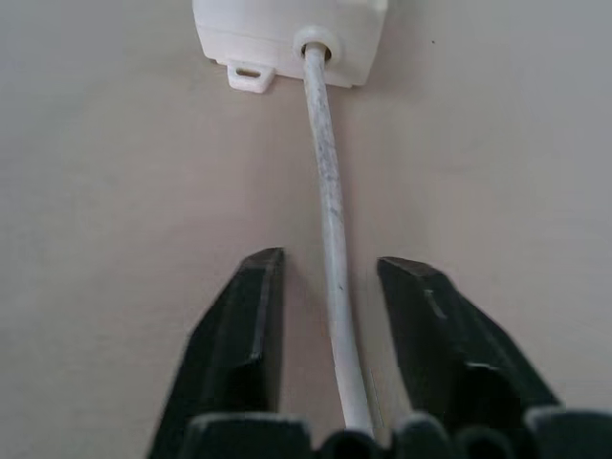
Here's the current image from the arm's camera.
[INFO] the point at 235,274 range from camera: 0.078 m.
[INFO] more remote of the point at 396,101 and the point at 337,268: The point at 396,101.
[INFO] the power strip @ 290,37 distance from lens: 0.126 m.
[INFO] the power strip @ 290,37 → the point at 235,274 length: 0.089 m.
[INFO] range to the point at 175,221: 0.118 m.
